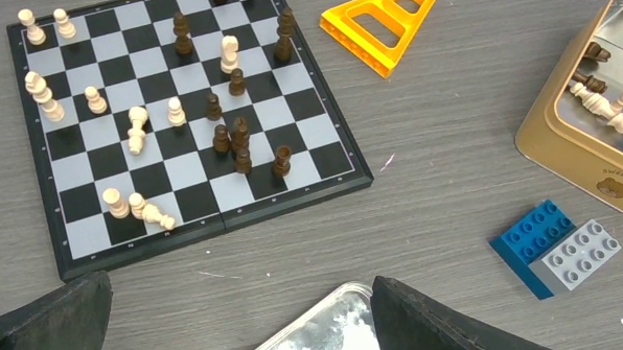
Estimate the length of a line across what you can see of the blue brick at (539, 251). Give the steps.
Physical span ≈ 6.8 cm
Opposite edges: (515, 273), (571, 222)
Span in the image = √((571 − 515)² + (273 − 222)²) = 76 px
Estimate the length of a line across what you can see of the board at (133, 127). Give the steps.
Physical span ≈ 28.4 cm
Opposite edges: (32, 154), (322, 78)
Span in the image = √((322 − 32)² + (154 − 78)²) = 300 px
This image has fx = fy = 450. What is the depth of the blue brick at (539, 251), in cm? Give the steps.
Distance from the camera = focal length × physical span / span in the image = 450 × 6.8 / 76 = 40.3 cm
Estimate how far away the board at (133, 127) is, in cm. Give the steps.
Distance from the camera = focal length × physical span / span in the image = 450 × 28.4 / 300 = 42.6 cm
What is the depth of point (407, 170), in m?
0.430
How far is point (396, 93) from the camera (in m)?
0.461
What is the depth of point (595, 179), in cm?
40.8
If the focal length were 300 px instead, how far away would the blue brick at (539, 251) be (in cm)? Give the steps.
Distance from the camera = focal length × physical span / span in the image = 300 × 6.8 / 76 = 26.8 cm
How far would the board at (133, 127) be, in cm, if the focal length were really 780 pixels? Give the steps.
Distance from the camera = focal length × physical span / span in the image = 780 × 28.4 / 300 = 73.8 cm
